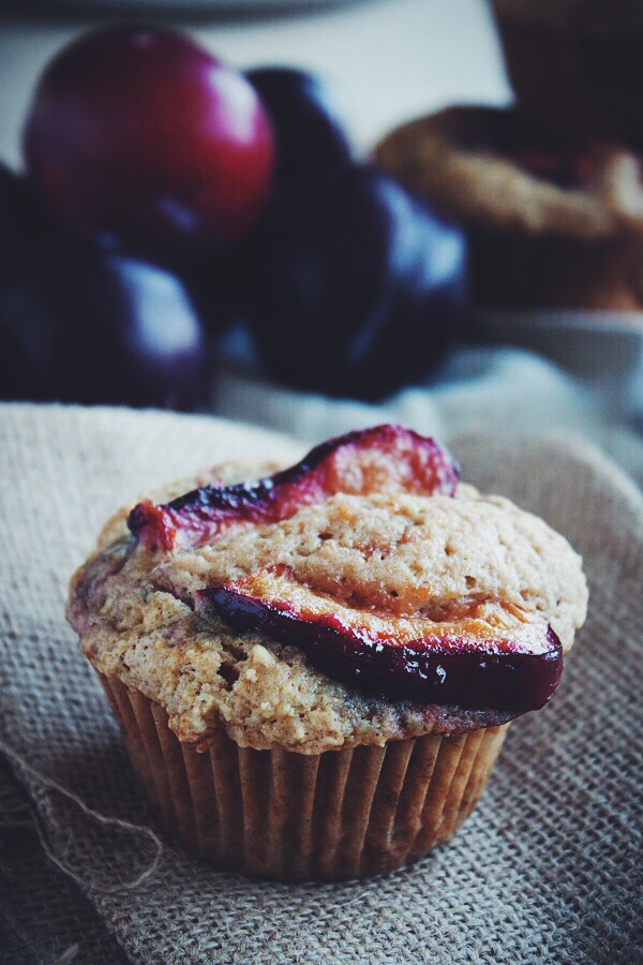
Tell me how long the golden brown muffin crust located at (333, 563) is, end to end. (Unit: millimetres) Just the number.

72

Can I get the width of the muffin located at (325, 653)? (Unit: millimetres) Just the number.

70

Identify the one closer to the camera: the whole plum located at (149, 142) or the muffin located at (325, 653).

muffin

